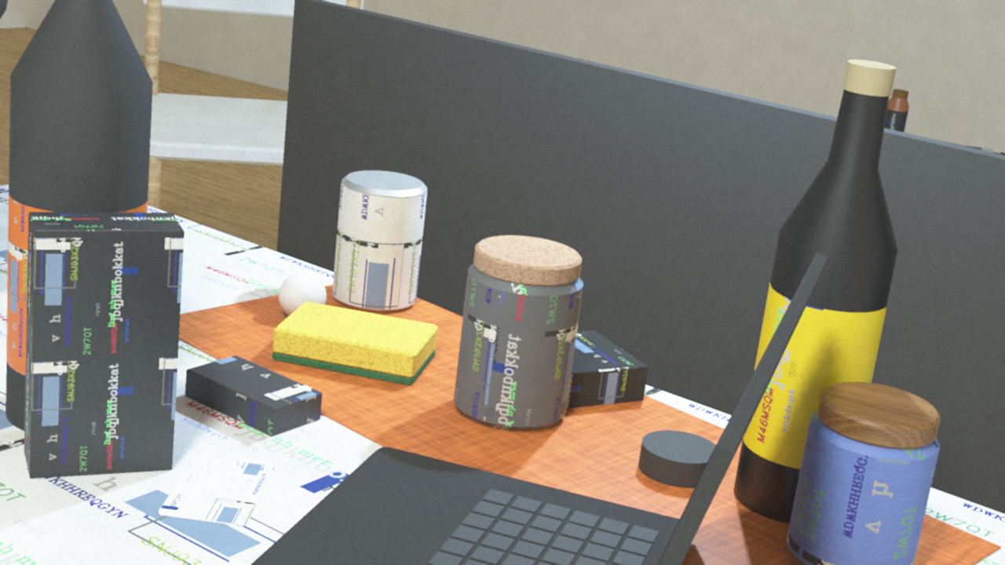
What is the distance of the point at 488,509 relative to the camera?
3.038 ft

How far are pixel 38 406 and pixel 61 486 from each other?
0.05 metres

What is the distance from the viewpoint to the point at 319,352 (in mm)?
1146

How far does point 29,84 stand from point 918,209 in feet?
2.73

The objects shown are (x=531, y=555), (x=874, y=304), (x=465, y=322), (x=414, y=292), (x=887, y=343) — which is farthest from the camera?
(x=887, y=343)

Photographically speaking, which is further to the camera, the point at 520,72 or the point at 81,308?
the point at 520,72

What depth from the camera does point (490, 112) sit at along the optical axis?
1675 millimetres

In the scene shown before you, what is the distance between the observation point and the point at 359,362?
1142 mm

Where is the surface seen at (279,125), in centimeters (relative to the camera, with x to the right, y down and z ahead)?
(-41.3, -28.9, 275.9)

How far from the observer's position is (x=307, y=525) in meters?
0.88

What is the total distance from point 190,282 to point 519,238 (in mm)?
359

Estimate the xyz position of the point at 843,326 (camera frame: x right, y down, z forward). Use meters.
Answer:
(0.216, 0.028, 0.943)

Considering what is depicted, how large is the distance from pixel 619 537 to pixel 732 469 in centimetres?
17.6

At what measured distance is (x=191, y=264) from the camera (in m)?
1.36

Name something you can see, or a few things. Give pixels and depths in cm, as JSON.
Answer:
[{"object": "cap", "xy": [674, 457], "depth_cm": 102.0}, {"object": "ball", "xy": [301, 291], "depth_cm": 123.1}]

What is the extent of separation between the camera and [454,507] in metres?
0.93

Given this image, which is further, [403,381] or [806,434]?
[403,381]

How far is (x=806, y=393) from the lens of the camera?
0.96 meters
